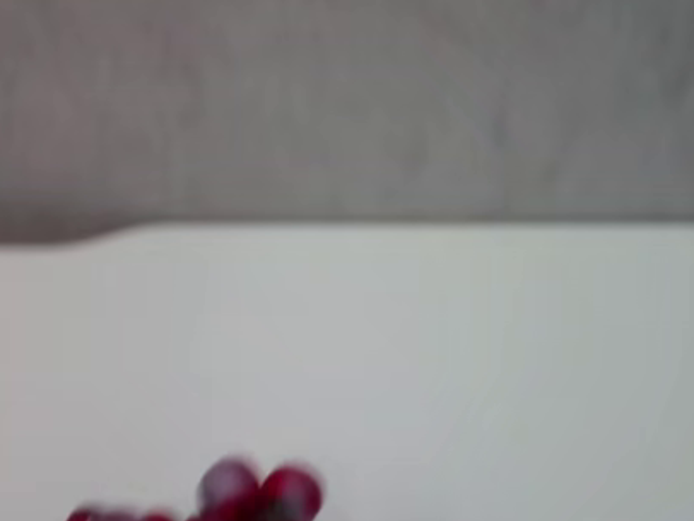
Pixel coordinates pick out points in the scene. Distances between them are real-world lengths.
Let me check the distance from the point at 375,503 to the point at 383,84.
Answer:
I get 8.5 inches.
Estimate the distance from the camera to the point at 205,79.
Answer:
That's 19.9 inches.
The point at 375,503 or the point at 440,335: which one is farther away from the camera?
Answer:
That's the point at 440,335.
